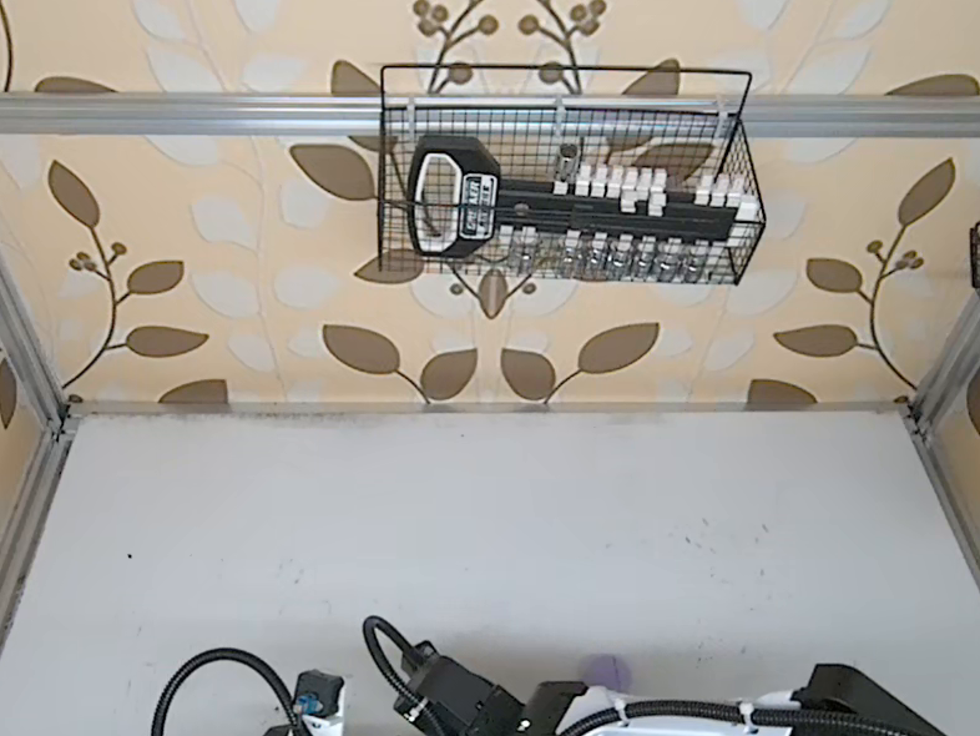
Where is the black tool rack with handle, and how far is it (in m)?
(459, 200), 0.847 m
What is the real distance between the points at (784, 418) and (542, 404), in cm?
32.2
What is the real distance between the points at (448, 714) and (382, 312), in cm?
59.5
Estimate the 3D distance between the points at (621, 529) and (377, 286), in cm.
41.8
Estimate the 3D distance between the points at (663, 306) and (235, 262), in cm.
52.5
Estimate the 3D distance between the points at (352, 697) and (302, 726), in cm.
5.3
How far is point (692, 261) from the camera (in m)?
0.891
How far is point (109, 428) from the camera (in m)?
1.220
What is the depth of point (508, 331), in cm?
116.8
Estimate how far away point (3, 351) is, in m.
1.164
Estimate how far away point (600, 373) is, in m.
1.213
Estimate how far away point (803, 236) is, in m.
1.057
